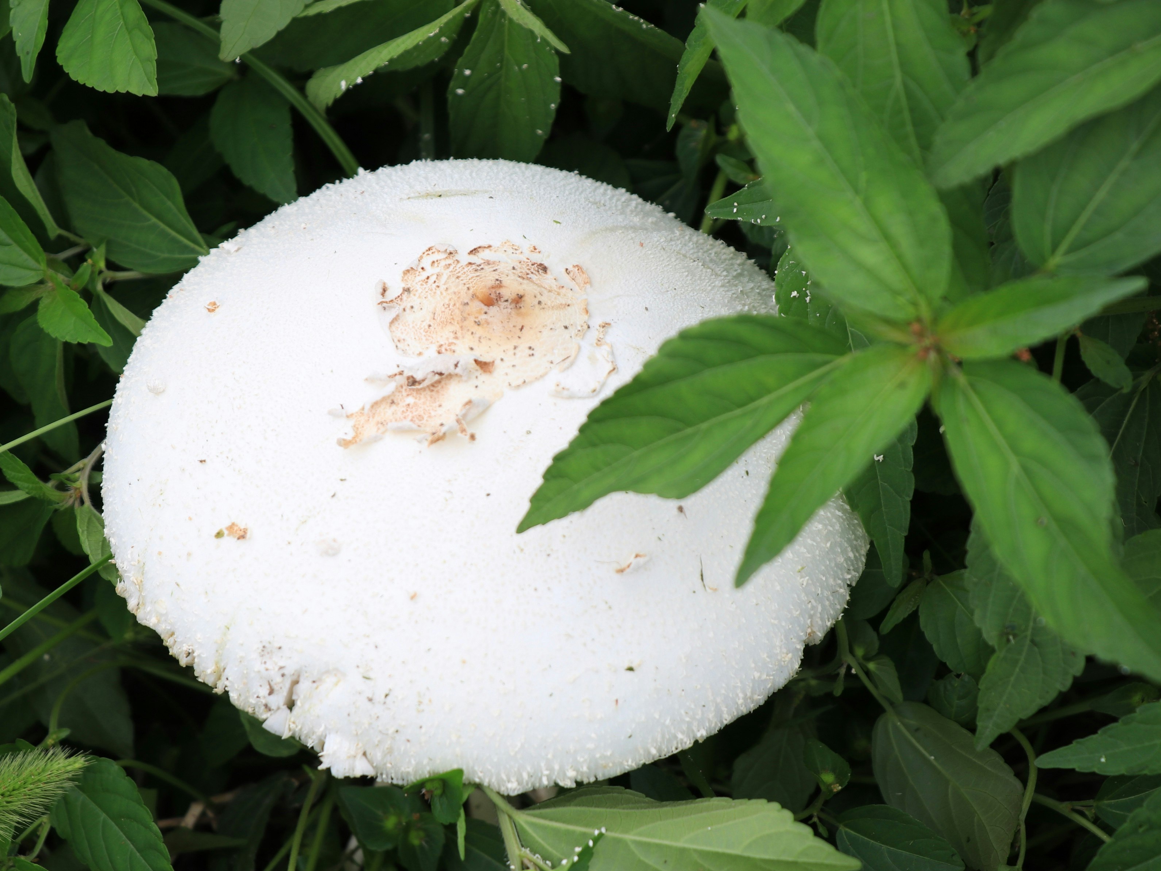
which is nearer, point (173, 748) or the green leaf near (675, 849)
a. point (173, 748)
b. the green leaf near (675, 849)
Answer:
b. the green leaf near (675, 849)
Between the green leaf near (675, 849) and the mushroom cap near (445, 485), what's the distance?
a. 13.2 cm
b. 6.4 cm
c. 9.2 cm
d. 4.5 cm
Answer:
c. 9.2 cm
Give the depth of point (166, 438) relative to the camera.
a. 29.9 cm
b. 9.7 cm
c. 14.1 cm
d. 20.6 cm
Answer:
a. 29.9 cm
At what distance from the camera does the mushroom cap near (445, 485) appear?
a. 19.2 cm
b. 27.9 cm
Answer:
b. 27.9 cm
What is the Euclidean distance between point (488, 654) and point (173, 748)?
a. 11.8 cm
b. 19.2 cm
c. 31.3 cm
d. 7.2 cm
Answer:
b. 19.2 cm
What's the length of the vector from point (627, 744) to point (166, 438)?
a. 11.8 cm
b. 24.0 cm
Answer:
a. 11.8 cm
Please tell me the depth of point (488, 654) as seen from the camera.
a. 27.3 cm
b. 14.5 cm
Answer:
a. 27.3 cm
